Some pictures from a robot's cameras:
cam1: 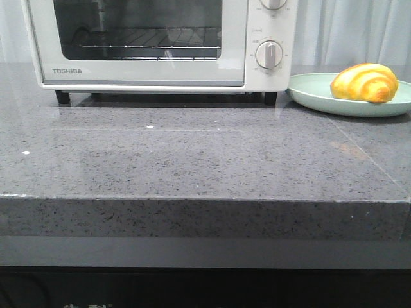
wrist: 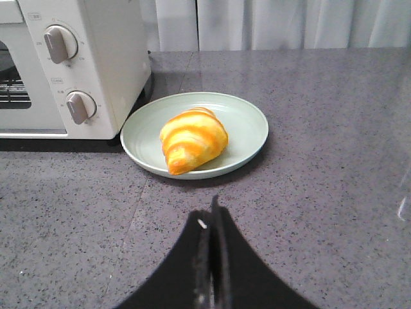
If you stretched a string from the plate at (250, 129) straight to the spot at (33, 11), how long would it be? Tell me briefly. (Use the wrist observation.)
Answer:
Straight line: 0.286 m.
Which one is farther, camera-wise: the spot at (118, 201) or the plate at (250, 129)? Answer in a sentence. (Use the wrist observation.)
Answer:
The plate at (250, 129) lies farther out.
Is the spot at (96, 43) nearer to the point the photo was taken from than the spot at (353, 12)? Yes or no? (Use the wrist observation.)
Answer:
yes
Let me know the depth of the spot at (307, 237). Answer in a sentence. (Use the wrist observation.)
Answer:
The camera is 0.305 m from the spot at (307, 237).
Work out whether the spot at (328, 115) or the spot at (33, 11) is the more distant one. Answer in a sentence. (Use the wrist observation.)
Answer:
The spot at (328, 115) lies farther out.
